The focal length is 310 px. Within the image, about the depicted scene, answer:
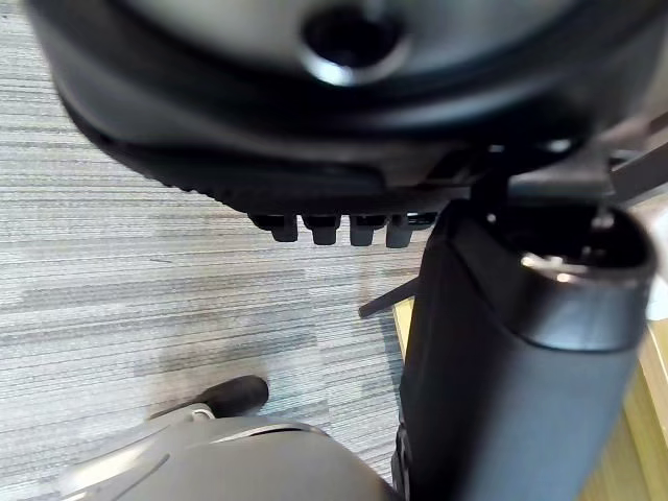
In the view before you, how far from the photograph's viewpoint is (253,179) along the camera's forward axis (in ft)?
0.18

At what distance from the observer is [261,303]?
0.54m

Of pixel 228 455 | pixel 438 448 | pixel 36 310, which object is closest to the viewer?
pixel 438 448

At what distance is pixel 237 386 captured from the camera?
0.49 m

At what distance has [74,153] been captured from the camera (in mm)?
496

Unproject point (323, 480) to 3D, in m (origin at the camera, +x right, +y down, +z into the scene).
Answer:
(-0.006, 0.055, 0.079)

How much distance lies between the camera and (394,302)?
0.49 metres

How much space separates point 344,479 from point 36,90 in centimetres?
74.8

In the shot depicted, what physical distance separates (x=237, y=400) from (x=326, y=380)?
149 millimetres

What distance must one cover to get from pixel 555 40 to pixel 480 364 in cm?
4.0

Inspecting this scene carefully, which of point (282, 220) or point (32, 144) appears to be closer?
point (282, 220)

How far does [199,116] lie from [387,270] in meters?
0.60

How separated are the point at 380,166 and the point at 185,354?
1.749ft

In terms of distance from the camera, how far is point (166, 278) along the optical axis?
0.50 meters

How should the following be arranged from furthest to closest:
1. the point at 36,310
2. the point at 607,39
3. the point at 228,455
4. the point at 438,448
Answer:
1. the point at 36,310
2. the point at 228,455
3. the point at 438,448
4. the point at 607,39

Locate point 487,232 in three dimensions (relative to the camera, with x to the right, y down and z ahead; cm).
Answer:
(2.1, -0.5, 4.5)

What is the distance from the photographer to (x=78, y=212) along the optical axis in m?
0.48

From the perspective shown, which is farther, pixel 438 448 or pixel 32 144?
pixel 32 144

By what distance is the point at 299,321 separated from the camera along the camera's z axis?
0.56 metres

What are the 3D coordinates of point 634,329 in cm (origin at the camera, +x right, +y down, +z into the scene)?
(3.6, 0.8, 3.8)

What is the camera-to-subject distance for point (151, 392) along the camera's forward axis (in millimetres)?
464
